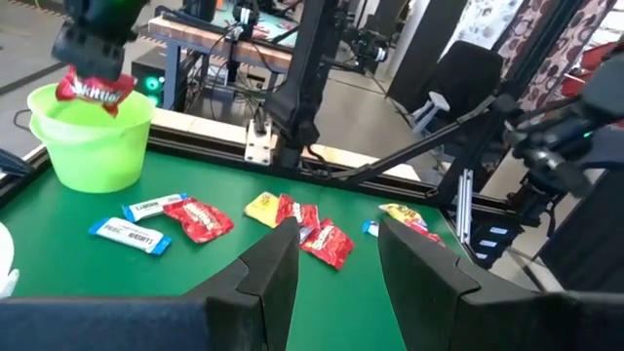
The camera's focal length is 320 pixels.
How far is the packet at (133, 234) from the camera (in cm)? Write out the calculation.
True span ~ 9.7 cm
Endpoints: (97, 223), (167, 246)
Apparent span = sqrt((167 - 97)**2 + (246 - 223)**2) = 74 px
Distance from the camera = focal length * true span / apparent span = 320 * 9.7 / 74 = 41.9 cm
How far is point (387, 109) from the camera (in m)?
3.996
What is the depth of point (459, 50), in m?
2.242
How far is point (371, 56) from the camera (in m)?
1.529
